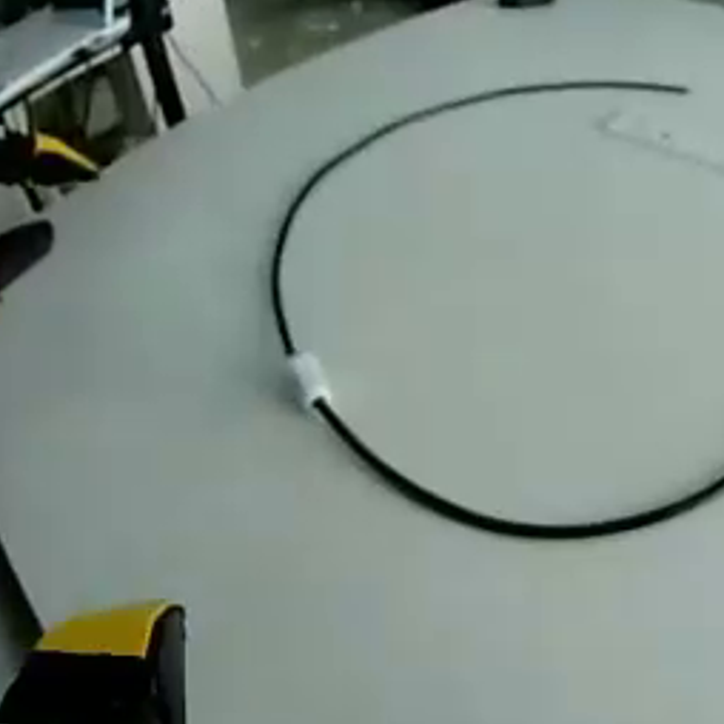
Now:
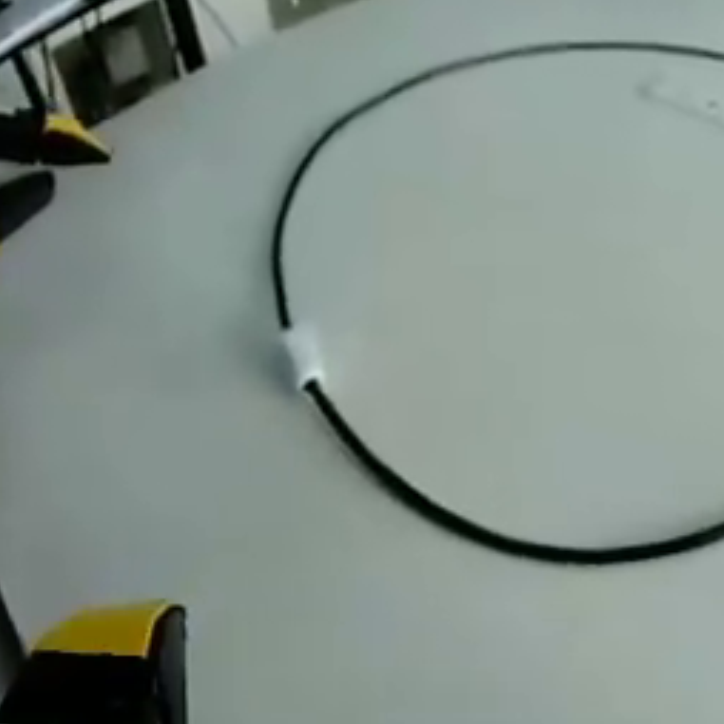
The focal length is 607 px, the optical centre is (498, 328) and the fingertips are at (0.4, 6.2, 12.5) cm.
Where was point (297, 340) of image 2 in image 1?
[303, 365]
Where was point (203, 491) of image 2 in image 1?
[221, 502]
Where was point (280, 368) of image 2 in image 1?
[287, 390]
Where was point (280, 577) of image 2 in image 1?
[297, 573]
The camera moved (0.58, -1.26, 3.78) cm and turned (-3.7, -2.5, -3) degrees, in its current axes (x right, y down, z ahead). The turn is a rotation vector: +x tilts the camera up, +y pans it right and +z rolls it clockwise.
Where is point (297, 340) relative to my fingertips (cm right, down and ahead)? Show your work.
In image 1: (303, 365)
Lens distortion: small
Without the rotation = (303, 365) rotated by (3.7, 2.5, 3) degrees = (331, 316)
Parallax in x = 331 - 297 = 34 px
Pixels from centre = 331 - 498 = -167 px
Depth = (focal length · move right - pixels from centre · move ahead) / parallax = (607 · 0.58 - (-167) · 3.78) / 34 = (352.06 - (-631.26)) / 34 = 983.32 / 34 = 28.9 cm
Right of the camera ≈ -9.9 cm
Down from the camera ≈ 0.6 cm
From the fingertips = (right, down, depth) - fingertips = (-9.9, 0.6, 28.9) - (0.4, 6.2, 12.5) = (-10.3, -5.6, 16.4) cm
If I closed now, would that point be between the fingertips? no
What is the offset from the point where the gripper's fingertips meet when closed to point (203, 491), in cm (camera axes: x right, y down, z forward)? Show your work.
In image 1: (221, 502)
Lens distortion: significant, but it mostly cancels in the depth
Without the rotation = (221, 502) rotated by (3.7, 2.5, 3) degrees = (249, 444)
Parallax in y = 444 - 491 = -47 px
Pixels from centre = 444 - 328 = 116 px
Depth = (focal length · move down - pixels from centre · move ahead) / parallax = (607 · (-1.26) - 116 · 3.78) / (-47) = (-764.82 - 438.48) / (-47) = -1203.3 / (-47) = 25.6 cm
Right of the camera ≈ -14.0 cm
Down from the camera ≈ 7.7 cm
From the fingertips = (right, down, depth) - fingertips = (-14.0, 7.7, 25.6) - (0.4, 6.2, 12.5) = (-14.4, 1.5, 13.1) cm
If I closed now, would that point be between the fingertips? no
